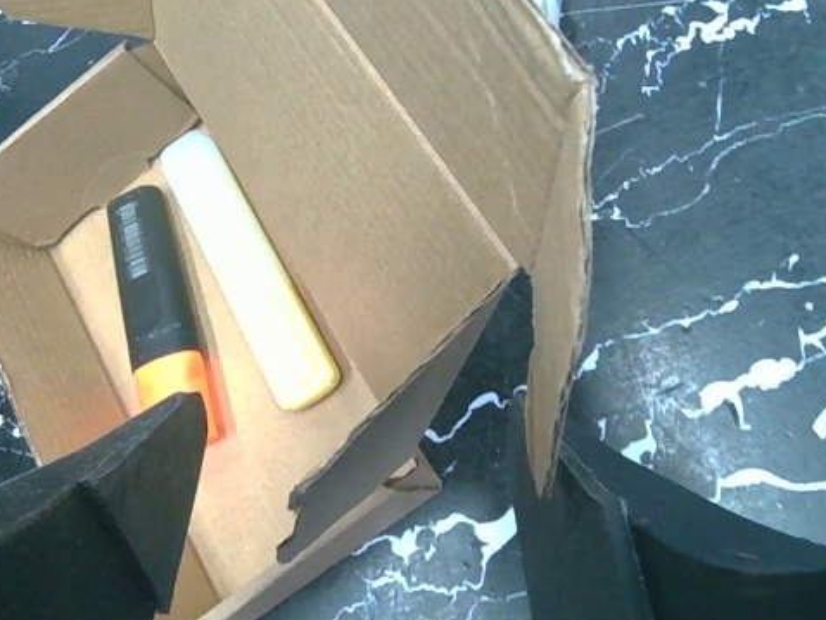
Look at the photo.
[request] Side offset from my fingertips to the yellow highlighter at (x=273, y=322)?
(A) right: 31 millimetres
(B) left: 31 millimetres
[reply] (B)
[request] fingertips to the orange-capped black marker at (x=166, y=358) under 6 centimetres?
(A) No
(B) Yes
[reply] (A)
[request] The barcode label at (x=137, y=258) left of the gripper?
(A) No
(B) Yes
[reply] (B)
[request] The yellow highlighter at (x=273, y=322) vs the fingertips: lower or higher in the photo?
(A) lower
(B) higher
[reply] (B)
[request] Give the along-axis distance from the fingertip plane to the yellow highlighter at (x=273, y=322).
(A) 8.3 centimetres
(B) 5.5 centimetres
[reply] (A)
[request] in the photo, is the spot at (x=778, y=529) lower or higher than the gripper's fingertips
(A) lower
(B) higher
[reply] (A)
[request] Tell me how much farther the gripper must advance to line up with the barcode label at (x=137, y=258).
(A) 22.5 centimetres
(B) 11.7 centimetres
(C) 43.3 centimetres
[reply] (B)
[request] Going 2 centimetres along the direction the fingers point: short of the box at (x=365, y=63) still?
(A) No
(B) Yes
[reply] (B)
